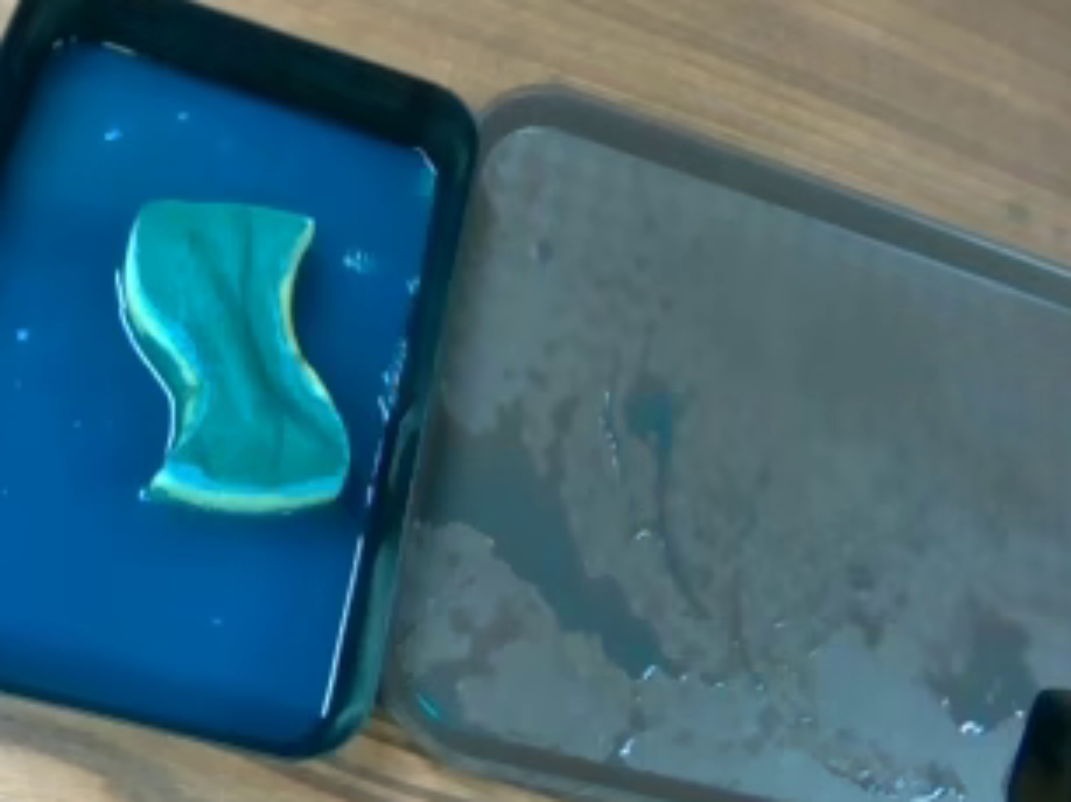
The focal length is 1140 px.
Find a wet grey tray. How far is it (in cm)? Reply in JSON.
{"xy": [824, 509], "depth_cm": 48.9}
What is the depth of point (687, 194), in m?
0.534
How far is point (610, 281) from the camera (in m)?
0.502
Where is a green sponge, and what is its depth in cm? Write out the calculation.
Location: (257, 443)
Endpoints: (213, 204), (254, 513)
Span in the image = √((254 − 213)² + (513 − 204)²) = 312 px
Actual span ≈ 11.6 cm
Depth = focal length × actual span ÷ span in the image = 1140 × 11.6 ÷ 312 = 42.4 cm
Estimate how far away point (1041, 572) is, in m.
0.510
